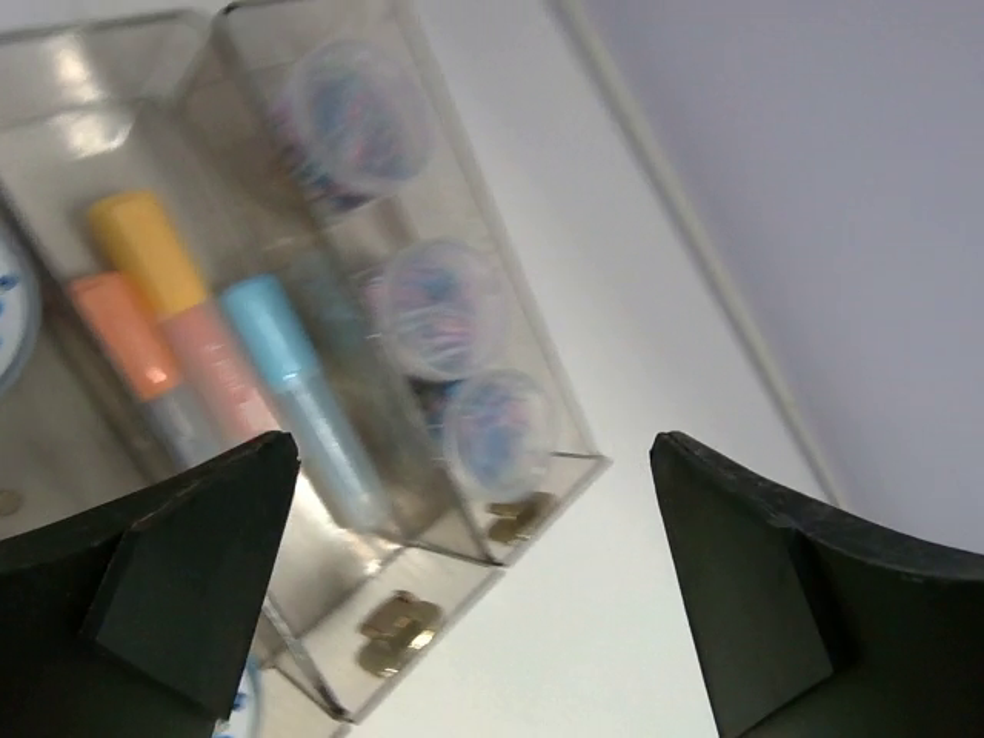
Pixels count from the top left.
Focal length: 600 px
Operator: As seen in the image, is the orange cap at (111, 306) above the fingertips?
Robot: yes
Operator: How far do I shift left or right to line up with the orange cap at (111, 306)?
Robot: left 0.127m
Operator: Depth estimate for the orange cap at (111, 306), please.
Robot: 0.206m
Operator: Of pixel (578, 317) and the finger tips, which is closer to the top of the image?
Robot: pixel (578, 317)
